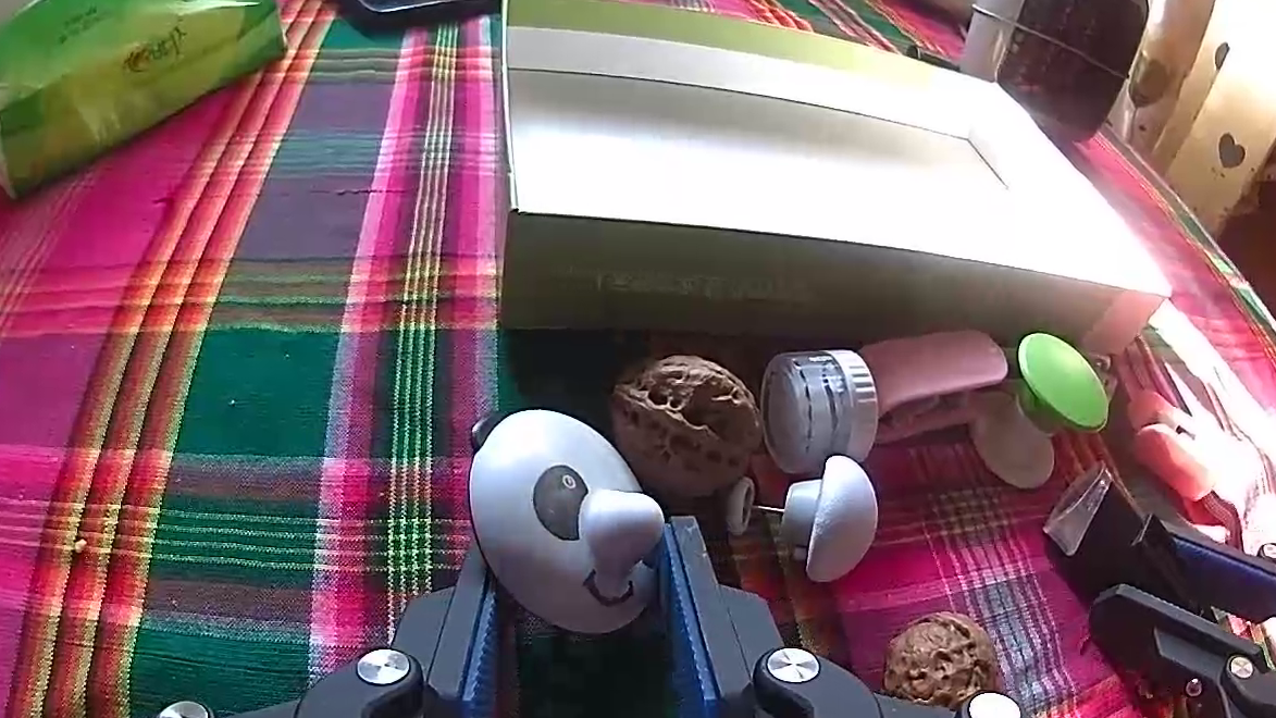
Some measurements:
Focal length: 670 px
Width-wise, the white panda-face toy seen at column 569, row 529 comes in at 4.1cm.
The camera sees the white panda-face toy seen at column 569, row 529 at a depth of 10.4cm.
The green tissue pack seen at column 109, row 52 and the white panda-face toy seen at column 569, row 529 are 23.2cm apart.
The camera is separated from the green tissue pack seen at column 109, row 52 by 17.8cm.
